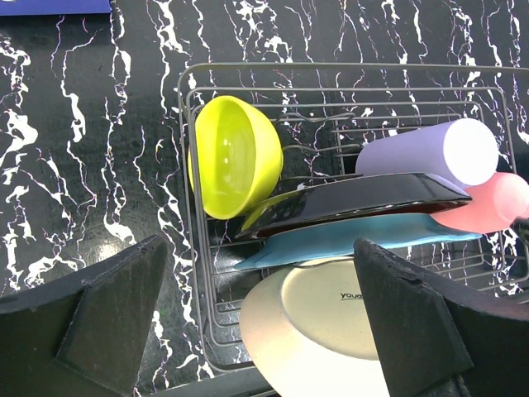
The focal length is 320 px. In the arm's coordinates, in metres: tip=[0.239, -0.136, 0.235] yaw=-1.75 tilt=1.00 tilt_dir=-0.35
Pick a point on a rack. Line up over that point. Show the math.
Rack: at (326, 109)
Where the gripper would land: (211, 239)
Gap right in the image: about 0.142 m
Gap up in the image: about 0.168 m
Image right, in the arm's axes = (cos(yaw), sin(yaw)) = (cos(-1.75), sin(-1.75)) = (-0.178, -0.984)
Image up, in the arm's axes = (-sin(yaw), cos(yaw)) = (0.984, -0.178)
Move = gap right * image right + gap up * image up = 0.142 * (-0.178, -0.984) + 0.168 * (0.984, -0.178) = (0.140, -0.170) m
Goal = tip + move = (0.239, -0.136) + (0.140, -0.170) = (0.379, -0.306) m
Distance to move = sqrt(0.140^2 + (-0.170)^2) = 0.220 m
Lined up already (within 0.02 m)? 0.220 >= 0.02, so no
